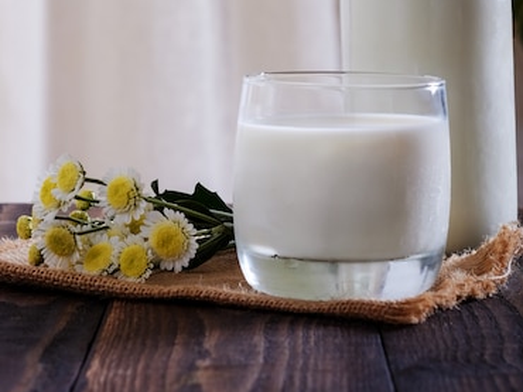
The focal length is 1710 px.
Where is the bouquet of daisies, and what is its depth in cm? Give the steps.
Location: (122, 224)
Edges: (20, 218), (232, 232)
Size in the image = sqrt((232 - 20)**2 + (232 - 218)**2) = 212 px
Real size ~ 9.2 cm
Depth = focal length * real size / size in the image = 1710 * 9.2 / 212 = 74.2 cm
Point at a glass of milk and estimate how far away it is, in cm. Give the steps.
Location: (341, 183)
Edges: (338, 296), (347, 72)
Size in the image = sqrt((347 - 338)**2 + (296 - 72)**2) = 224 px
Real size ~ 9.1 cm
Depth = focal length * real size / size in the image = 1710 * 9.1 / 224 = 69.5 cm
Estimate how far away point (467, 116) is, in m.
0.795
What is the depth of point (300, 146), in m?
0.695
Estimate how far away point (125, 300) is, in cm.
71.8
